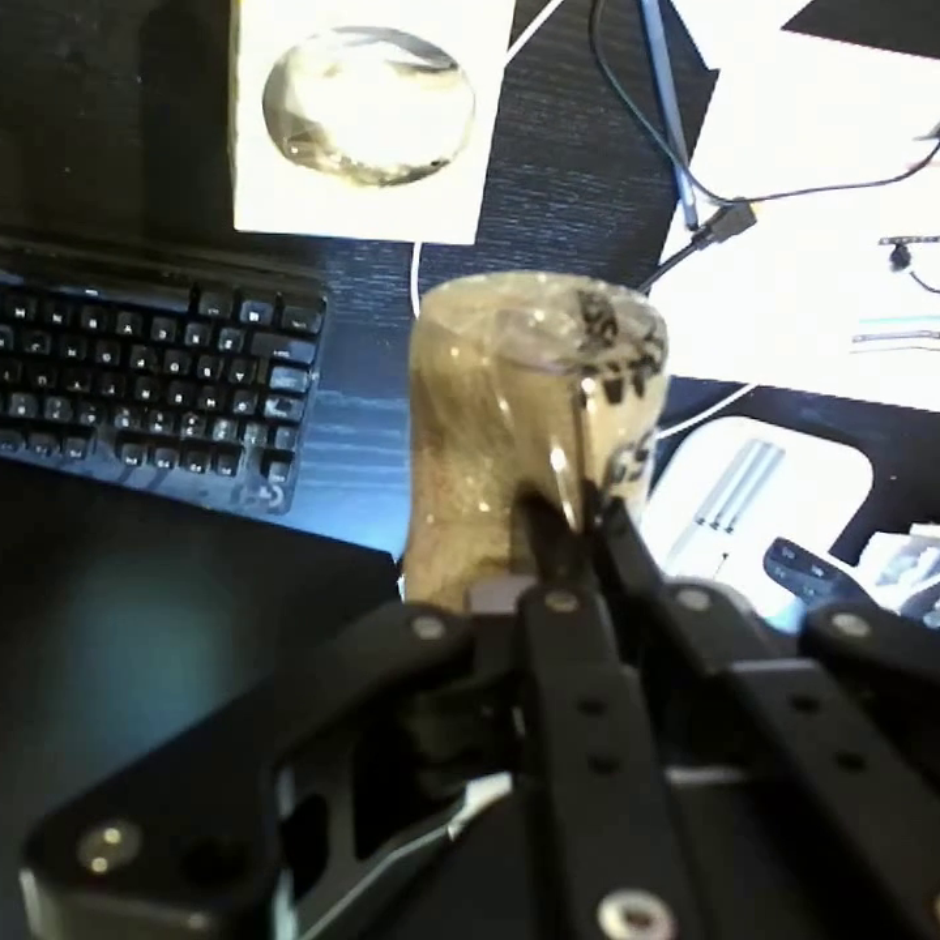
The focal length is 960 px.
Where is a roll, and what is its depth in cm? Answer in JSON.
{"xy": [477, 418], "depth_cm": 16.2}
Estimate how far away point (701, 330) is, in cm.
63.1
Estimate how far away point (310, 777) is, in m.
0.098
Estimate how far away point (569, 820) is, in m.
0.080
